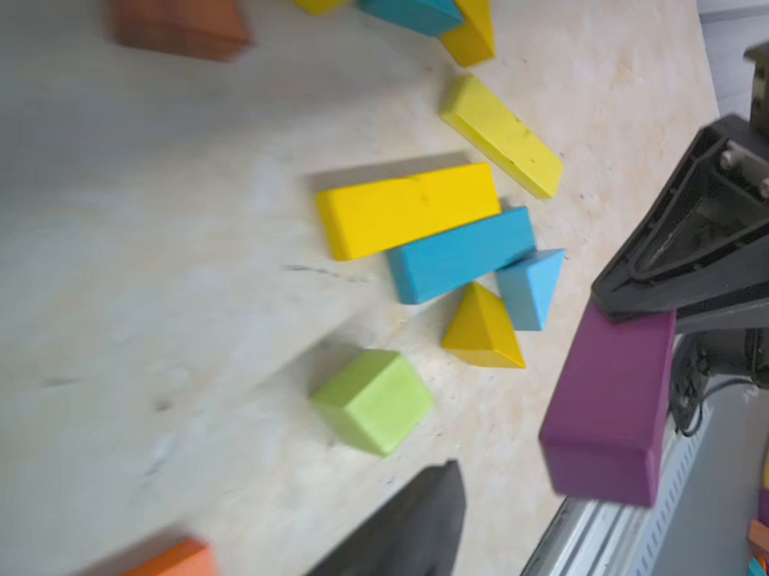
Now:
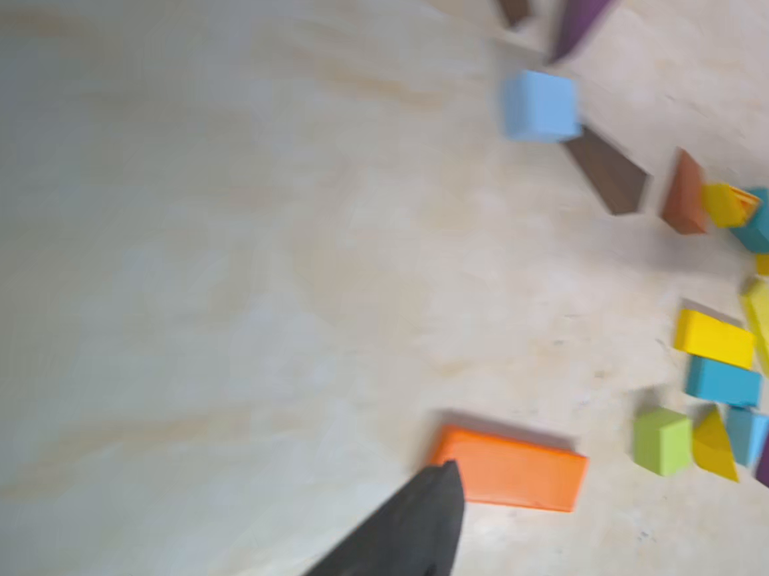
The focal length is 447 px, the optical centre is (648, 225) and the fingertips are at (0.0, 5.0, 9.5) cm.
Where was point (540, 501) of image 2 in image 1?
out of view
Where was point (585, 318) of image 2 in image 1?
[48, 337]
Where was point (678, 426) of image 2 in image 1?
[385, 377]
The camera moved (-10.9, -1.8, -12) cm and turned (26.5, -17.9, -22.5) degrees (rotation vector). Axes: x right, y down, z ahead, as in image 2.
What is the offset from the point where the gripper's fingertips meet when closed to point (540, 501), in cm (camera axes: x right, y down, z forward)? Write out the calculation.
In image 1: out of view, so can't triangulate
Estimated depth ≈ 24.4 cm
Right of the camera ≈ -6.0 cm
Down from the camera ≈ 14.1 cm
From the fingertips = (right, down, depth) - fingertips = (-6.0, 14.1, 24.4) - (0.0, 5.0, 9.5) = (-6.0, 9.1, 14.9) cm
Between the fingers? no
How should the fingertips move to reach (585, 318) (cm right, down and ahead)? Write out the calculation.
In image 1: (48, 337)
Lens distortion: small
Corrected for the turn = (48, 337) rotated by (-26.5, 17.9, 22.5) degrees = (263, 331)
Disparity in x = 263 - 585 = -322 px
Pixels from centre = 263 - 648 = -385 px
Depth = (focal length × move right - pixels from centre × move ahead) / disparity = (447 × (-10.9) - (-385) × (-12)) / (-322) = (-4872.3 - 4620) / (-322) = -9492.3 / (-322) = 29.5 cm
Right of the camera ≈ -4.2 cm
Down from the camera ≈ 5.7 cm
From the fingertips = (right, down, depth) - fingertips = (-4.2, 5.7, 29.5) - (0.0, 5.0, 9.5) = (-4.2, 0.7, 20.0) cm
Between the fingers? no
